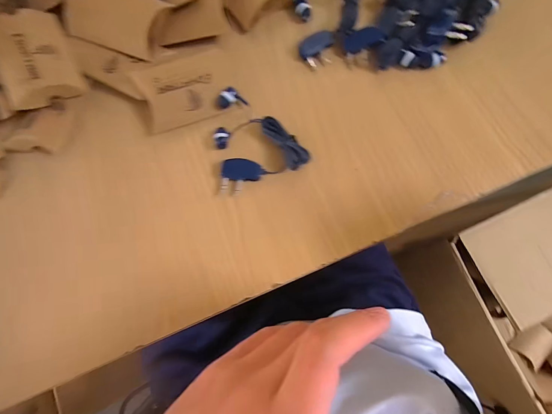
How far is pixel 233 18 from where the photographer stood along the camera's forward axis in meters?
0.259

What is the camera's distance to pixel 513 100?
247mm

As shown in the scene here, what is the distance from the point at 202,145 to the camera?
24.5 cm

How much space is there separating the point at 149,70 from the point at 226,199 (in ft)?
0.433

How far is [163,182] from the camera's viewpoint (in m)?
0.243

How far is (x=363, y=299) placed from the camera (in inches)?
14.80

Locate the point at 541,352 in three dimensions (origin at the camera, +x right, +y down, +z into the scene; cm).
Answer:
(46.0, 25.3, 47.2)

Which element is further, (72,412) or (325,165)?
(72,412)

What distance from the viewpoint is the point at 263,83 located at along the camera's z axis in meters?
0.254

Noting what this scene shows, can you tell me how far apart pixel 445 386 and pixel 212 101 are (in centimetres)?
40.9

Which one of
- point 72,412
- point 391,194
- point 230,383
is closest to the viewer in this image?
point 230,383

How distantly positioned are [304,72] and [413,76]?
0.331 ft

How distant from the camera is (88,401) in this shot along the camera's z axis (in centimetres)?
62.2

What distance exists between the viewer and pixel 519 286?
488 mm

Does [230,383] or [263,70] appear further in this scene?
[263,70]

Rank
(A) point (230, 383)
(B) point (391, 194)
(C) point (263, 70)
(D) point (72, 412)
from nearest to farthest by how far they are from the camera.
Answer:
(A) point (230, 383)
(B) point (391, 194)
(C) point (263, 70)
(D) point (72, 412)

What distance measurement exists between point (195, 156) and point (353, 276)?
0.268 meters

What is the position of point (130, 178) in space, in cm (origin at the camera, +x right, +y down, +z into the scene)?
(-13.0, -2.6, 24.3)

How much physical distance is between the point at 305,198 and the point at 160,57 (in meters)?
0.180

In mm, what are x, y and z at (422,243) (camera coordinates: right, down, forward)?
(278, 69, 516)

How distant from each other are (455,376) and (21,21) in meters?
0.627

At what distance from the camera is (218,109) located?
0.247 m
